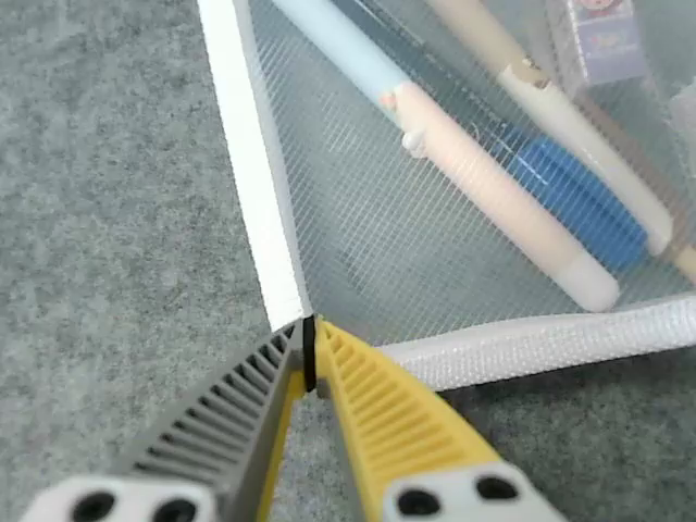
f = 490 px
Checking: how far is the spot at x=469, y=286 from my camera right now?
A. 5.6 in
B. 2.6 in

A.

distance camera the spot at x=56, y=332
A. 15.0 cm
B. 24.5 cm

A.

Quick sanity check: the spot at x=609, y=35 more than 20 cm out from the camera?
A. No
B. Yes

A.

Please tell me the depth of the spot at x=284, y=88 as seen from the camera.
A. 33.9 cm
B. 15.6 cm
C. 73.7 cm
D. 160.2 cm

B.

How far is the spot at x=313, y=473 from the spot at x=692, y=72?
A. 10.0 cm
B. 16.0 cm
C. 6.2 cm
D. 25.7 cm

B.

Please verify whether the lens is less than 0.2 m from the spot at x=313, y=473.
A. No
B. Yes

B.

